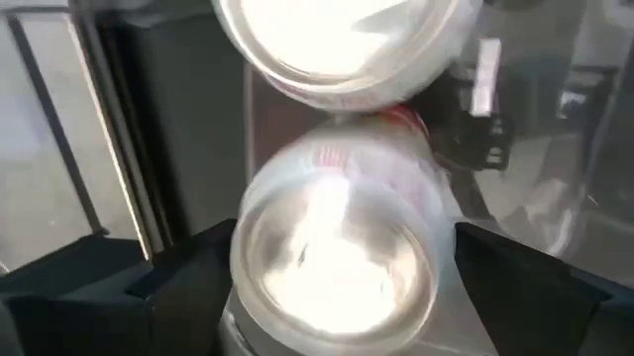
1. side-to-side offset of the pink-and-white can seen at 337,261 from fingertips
Left: 0.2 inches.
